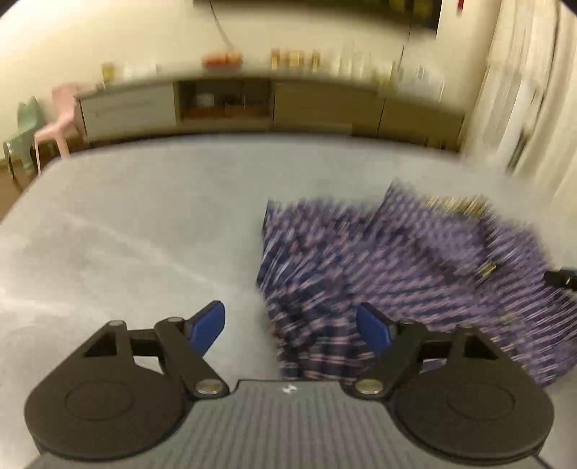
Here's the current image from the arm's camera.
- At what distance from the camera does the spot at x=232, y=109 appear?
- around 1.31 m
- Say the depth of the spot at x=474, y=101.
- around 1.41 m
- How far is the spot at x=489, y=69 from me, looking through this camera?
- around 1.13 m
